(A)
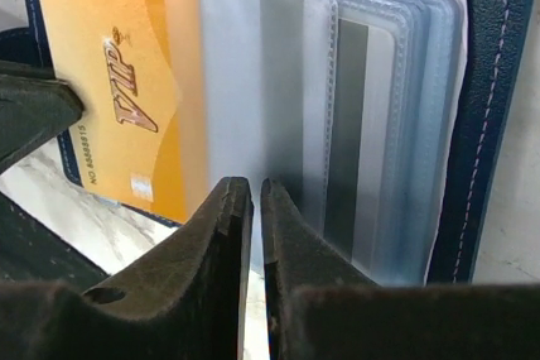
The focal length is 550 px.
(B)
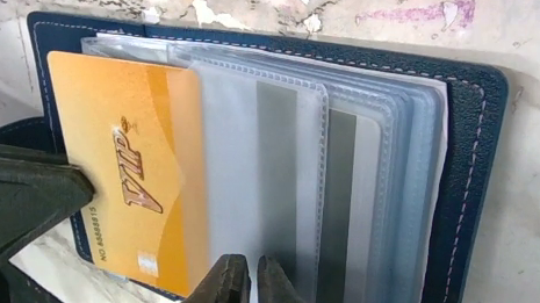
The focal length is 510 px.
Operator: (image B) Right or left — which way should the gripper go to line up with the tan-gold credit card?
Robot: left
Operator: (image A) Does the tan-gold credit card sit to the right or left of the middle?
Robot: left
